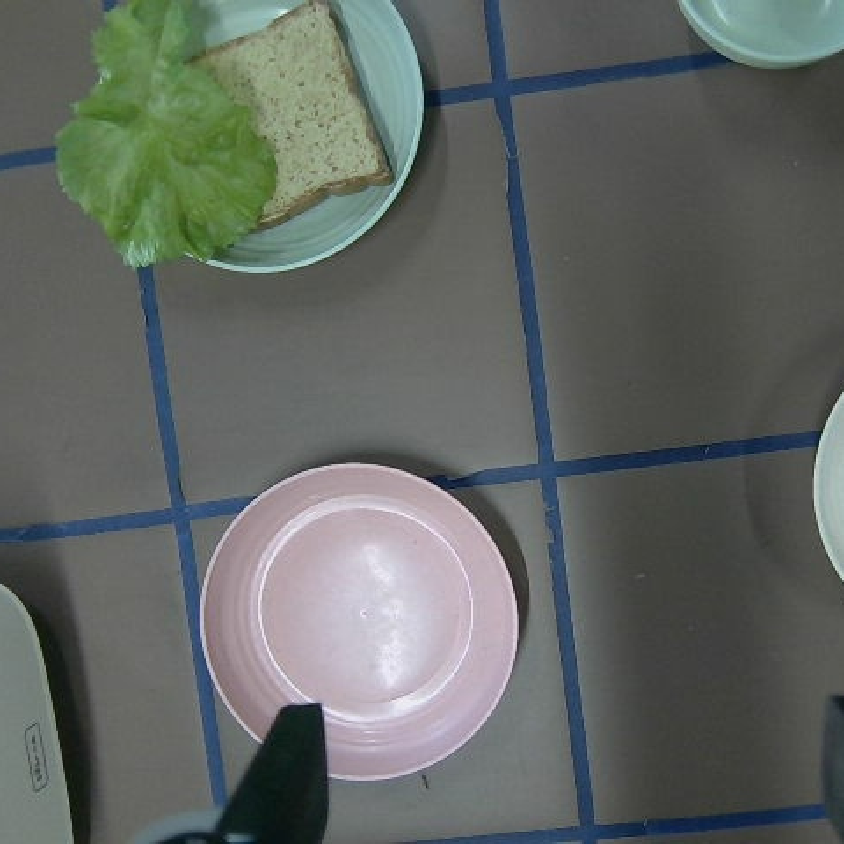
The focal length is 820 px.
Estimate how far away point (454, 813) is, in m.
0.54
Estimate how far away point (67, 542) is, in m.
0.54
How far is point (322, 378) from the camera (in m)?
0.53
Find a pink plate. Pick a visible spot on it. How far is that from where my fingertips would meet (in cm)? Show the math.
Where the fingertips would meet: pixel (569, 717), depth: about 16.0 cm
Pink plate: pixel (363, 616), depth: about 53.1 cm
Ahead = object depth - fingertip depth = 53.1 - 16.0 = 37.1 cm
Right of the fingertips: about -10.5 cm
Down from the fingertips: about 6.7 cm
Straight-line distance = sqrt(ahead^2 + right^2 + down^2) = sqrt(37.1^2 + (-10.5)^2 + 6.7^2) = 39.1 cm
